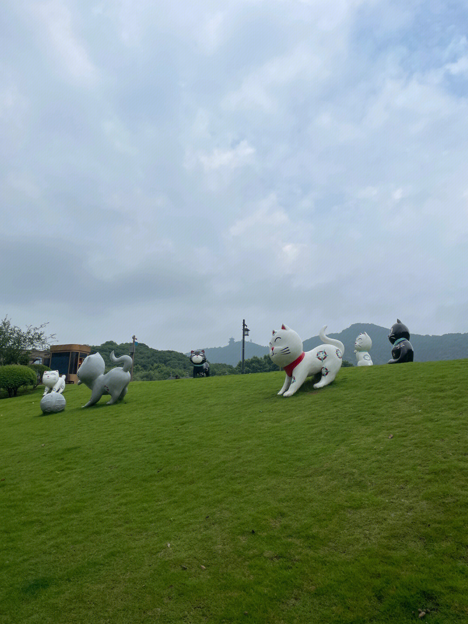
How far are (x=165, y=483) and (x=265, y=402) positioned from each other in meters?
5.60

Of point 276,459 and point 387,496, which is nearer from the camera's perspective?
point 387,496

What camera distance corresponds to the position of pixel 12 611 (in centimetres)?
480

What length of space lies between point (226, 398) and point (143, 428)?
12.1ft

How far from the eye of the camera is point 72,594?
4936 millimetres

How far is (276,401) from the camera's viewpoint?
41.2 feet

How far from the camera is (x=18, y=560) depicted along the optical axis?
19.0ft

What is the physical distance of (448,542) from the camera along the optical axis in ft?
15.6

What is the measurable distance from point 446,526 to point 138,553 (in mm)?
3958

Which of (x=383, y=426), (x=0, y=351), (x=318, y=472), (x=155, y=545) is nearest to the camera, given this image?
(x=155, y=545)

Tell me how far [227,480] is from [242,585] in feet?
8.65

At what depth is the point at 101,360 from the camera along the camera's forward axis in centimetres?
1651

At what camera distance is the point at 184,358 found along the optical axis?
70.0 m

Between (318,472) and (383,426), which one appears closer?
(318,472)

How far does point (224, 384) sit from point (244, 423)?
279 inches

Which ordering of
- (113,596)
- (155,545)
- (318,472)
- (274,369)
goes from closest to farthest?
1. (113,596)
2. (155,545)
3. (318,472)
4. (274,369)

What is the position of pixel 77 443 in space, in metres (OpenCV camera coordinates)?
(-4.11, 3.48, 10.83)

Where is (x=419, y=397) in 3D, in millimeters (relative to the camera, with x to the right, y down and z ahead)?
(4695, 2175, 10423)

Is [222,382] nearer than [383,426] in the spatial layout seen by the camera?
No

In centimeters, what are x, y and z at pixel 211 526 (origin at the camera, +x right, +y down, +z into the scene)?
(-32, 309, 592)

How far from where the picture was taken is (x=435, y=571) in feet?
14.3

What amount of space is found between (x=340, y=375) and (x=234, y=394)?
4.06 meters

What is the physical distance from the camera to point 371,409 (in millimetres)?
10071
